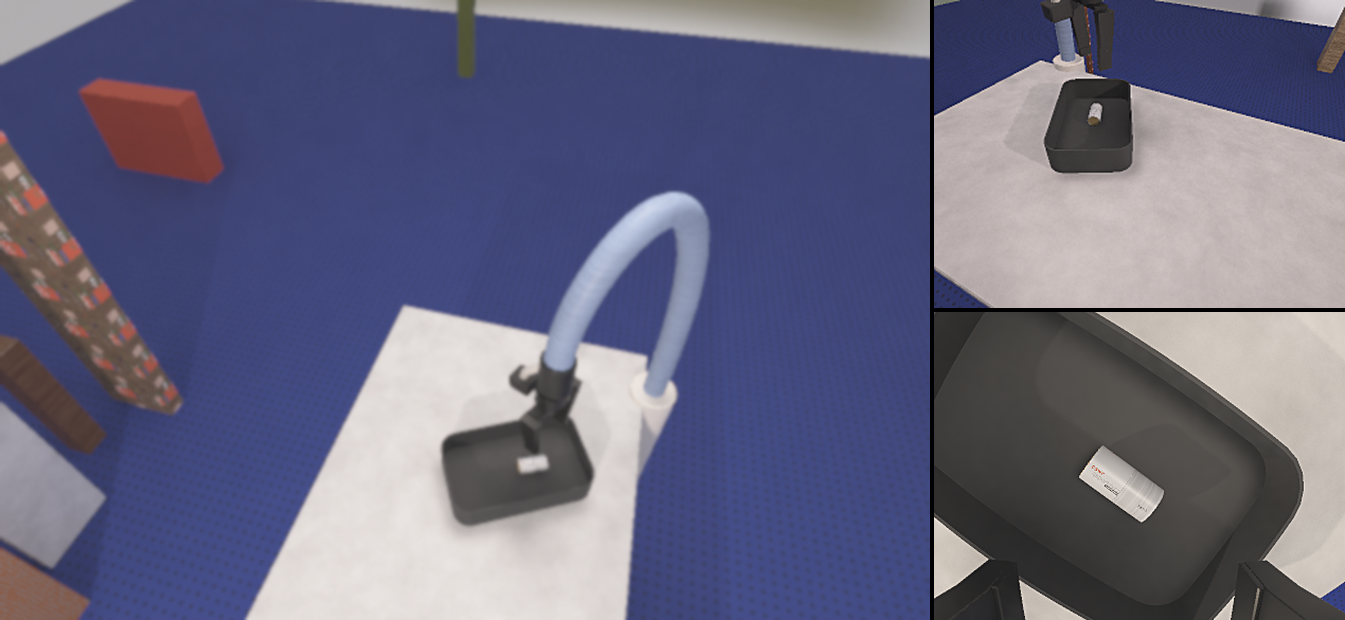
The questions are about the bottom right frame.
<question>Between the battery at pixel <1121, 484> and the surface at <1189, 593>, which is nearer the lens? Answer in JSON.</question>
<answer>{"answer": "battery at pixel <1121, 484>"}</answer>
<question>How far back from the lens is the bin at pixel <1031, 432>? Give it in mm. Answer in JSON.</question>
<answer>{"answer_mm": 208}</answer>
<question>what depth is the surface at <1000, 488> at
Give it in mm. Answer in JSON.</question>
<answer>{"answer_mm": 213}</answer>
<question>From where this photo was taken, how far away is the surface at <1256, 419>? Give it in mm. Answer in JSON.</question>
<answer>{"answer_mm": 213}</answer>
